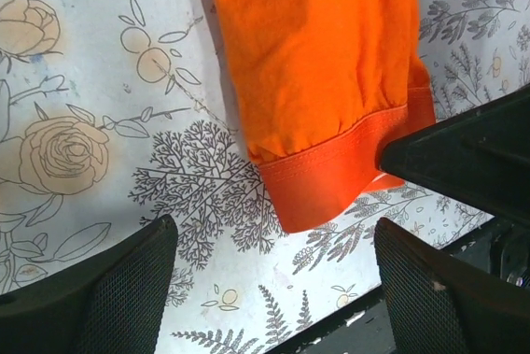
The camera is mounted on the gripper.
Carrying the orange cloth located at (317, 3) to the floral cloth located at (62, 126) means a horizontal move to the left in the frame.
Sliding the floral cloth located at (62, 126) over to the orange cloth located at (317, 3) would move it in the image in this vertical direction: up.
